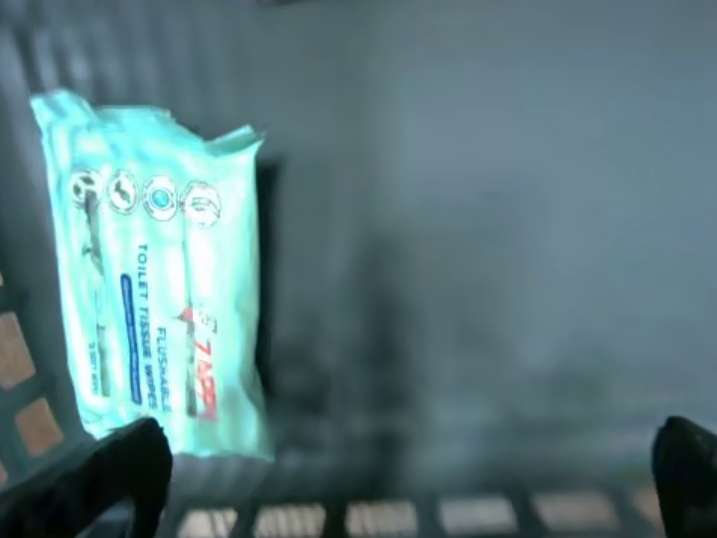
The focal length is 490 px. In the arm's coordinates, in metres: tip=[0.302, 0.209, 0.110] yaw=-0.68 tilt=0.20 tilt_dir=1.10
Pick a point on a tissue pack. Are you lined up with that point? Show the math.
Tissue pack: pixel (158, 272)
Going straight down, the gripper lands at: (425, 301)
Error right in the image: about -0.086 m
Error up in the image: about 0.015 m
Image right, in the arm's axes = (cos(yaw), sin(yaw)) = (cos(-0.68), sin(-0.68)) = (0.778, -0.629)
Image up, in the arm's axes = (-sin(yaw), cos(yaw)) = (0.629, 0.778)
Move = error right * image right + error up * image up = -0.086 * (0.778, -0.629) + 0.015 * (0.629, 0.778) = (-0.057, 0.066) m
Target = tip + move = (0.302, 0.209) + (-0.057, 0.066) = (0.245, 0.275) m
Length of the move = sqrt((-0.057)^2 + 0.066^2) = 0.087 m
Lined up (within 0.02 m)? 0.087 >= 0.02, so no
